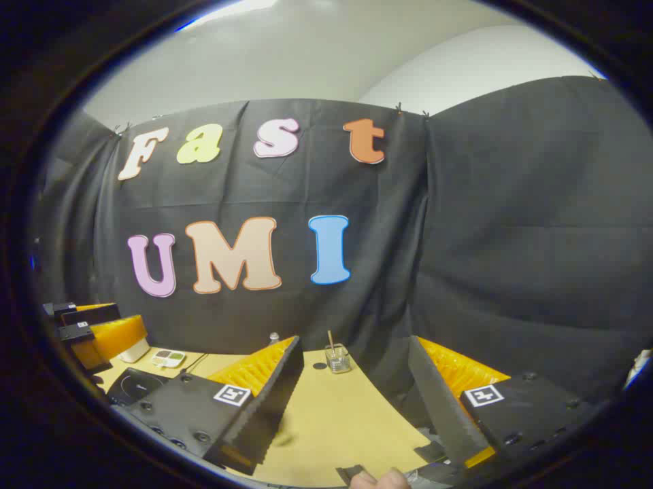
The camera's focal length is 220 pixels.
- real distance the spot at pixel (329, 349) to the spot at pixel (401, 305): 43.8 cm.
- the spot at pixel (413, 94) distance to camera: 115.0 cm.
- the spot at pixel (213, 274) camera range: 78.2 cm.
- viewer distance to the spot at pixel (401, 305): 96.2 cm.
- deeper object, the spot at pixel (329, 349) vs the spot at pixel (543, 305): The spot at pixel (329, 349).
- d(the spot at pixel (450, 215), the spot at pixel (213, 274)): 100.5 cm.
- the spot at pixel (450, 215) distance from viewpoint: 79.6 cm.
- the spot at pixel (350, 192) distance to camera: 90.9 cm.
